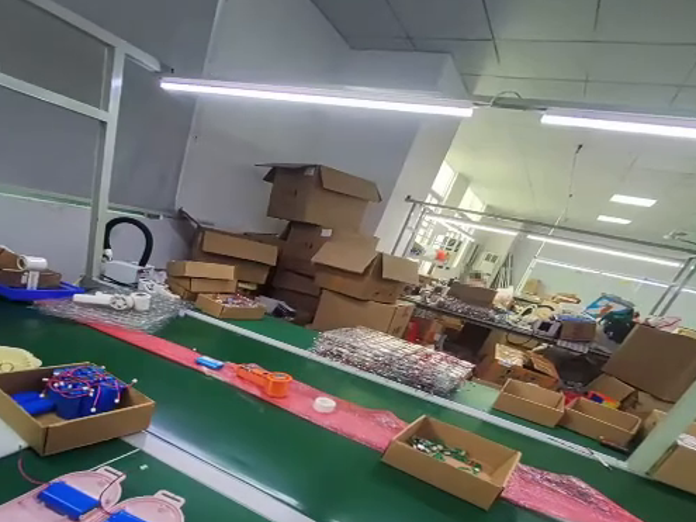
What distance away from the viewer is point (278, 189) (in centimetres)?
330.7

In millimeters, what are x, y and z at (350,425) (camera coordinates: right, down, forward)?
(10, 453, 856)

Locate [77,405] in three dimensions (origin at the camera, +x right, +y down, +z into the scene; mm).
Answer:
(-448, 309, 649)

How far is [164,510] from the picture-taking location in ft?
1.50

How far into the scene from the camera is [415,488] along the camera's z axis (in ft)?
2.35

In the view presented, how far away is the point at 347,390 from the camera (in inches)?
56.70

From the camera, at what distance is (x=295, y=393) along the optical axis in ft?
3.11

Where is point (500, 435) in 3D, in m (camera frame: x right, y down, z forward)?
(0.455, 0.670, 1.206)

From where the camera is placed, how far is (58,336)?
4.662 feet

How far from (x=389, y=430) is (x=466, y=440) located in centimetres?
16.4

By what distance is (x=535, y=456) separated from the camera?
117.0 cm

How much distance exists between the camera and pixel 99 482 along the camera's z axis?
486 mm

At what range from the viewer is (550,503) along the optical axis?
2.393ft
